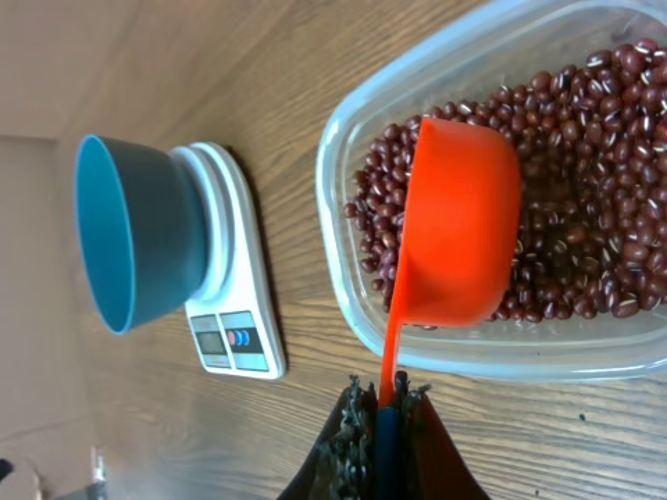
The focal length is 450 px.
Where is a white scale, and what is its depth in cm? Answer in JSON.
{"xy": [229, 311], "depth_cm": 40.5}
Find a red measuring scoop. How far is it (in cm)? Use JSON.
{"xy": [464, 189], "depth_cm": 12.3}
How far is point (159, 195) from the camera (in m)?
0.34
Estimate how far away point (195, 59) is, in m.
0.45
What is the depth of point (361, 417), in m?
0.08
